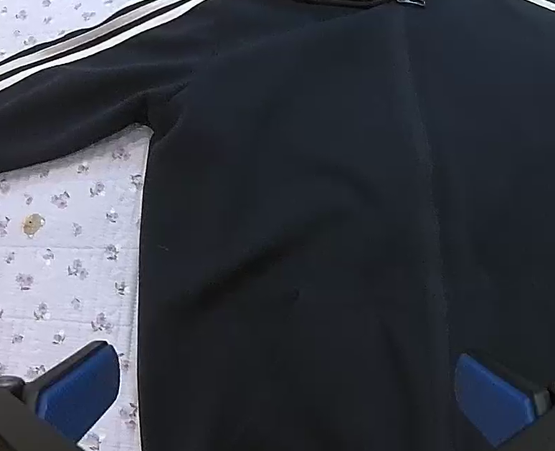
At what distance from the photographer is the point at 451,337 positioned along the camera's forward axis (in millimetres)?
423

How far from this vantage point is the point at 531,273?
44.3 centimetres

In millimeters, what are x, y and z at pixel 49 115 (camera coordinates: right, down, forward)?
(-232, -111, 502)

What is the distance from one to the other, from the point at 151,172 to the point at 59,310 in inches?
5.87

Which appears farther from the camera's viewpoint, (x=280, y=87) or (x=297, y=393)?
(x=280, y=87)

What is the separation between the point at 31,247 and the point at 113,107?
0.16 m

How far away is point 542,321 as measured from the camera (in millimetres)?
426

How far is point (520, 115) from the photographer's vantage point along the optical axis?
1.648ft

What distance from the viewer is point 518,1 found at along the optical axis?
0.56m

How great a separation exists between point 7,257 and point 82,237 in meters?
0.08

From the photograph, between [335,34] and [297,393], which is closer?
[297,393]

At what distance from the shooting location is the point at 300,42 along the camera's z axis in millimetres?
533

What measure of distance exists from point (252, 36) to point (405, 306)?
12.48 inches

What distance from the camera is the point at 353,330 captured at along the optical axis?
0.42 metres

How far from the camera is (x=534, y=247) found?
0.45 m

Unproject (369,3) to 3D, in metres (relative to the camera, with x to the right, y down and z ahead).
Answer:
(0.102, -0.248, 0.557)

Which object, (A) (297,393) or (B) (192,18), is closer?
(A) (297,393)

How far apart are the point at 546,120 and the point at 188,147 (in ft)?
1.19

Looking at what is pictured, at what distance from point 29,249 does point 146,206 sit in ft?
0.41

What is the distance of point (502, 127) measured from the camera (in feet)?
1.63

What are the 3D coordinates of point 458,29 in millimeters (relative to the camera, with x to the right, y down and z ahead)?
(202, -220, 547)
